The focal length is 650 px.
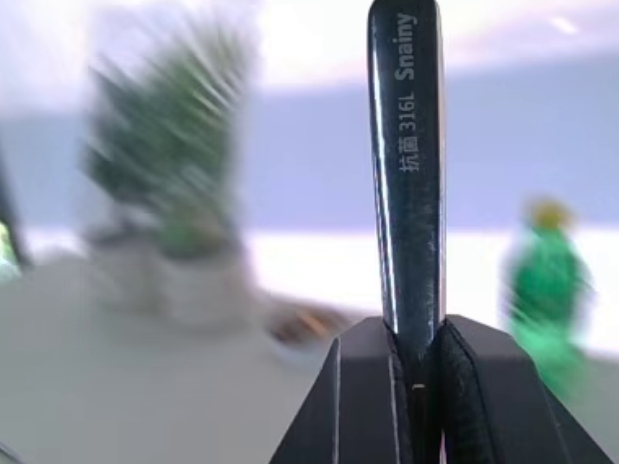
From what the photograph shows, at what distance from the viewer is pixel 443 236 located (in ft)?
0.311

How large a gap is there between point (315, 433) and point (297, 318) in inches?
23.40

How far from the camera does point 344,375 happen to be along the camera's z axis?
84 mm

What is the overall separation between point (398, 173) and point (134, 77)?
609 millimetres

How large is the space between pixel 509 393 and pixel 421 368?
0.019m

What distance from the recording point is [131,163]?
2.183ft

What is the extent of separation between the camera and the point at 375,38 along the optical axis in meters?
0.098

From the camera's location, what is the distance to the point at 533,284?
530mm

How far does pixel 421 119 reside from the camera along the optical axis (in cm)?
9.6

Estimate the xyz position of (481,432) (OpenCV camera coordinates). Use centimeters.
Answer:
(1.9, 2.2, 6.7)

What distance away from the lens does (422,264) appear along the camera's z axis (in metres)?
0.092

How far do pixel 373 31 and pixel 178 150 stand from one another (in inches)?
22.20

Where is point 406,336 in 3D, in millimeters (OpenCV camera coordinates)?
(14, 15, 91)

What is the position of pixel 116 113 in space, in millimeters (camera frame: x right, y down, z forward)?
(-194, -119, 662)

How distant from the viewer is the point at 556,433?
66 mm

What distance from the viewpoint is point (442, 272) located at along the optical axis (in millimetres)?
94
